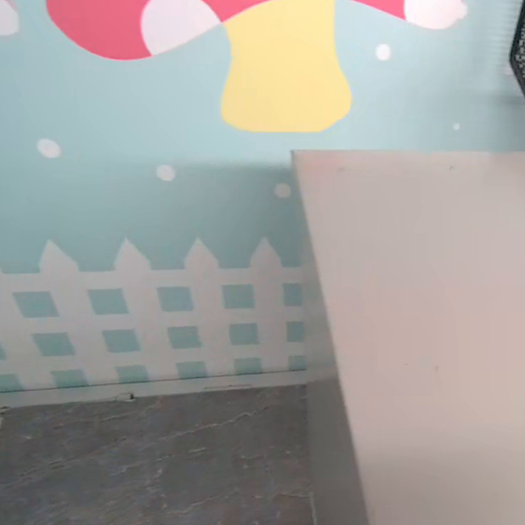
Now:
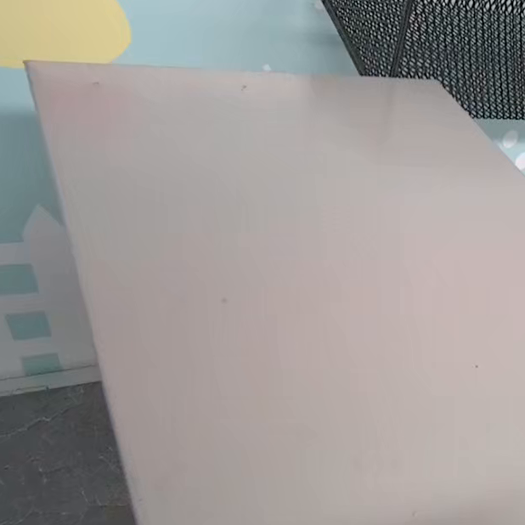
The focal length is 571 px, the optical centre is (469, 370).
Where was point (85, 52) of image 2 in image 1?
[315, 117]
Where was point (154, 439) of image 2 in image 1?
[386, 480]
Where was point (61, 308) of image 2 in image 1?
[268, 322]
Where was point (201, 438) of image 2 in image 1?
[420, 484]
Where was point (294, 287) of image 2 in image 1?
[490, 355]
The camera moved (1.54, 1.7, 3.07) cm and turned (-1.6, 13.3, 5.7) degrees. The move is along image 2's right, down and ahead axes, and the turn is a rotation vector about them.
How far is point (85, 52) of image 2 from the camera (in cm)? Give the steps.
Match in image 1: (315, 117)
Lens distortion: small, but non-square pixels can throw off triangulation
Depth by eye ≈ 41.0 cm
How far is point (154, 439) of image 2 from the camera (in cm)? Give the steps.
Match in image 1: (386, 480)
Lens distortion: small, but non-square pixels can throw off triangulation
Depth by eye ≈ 14.9 cm
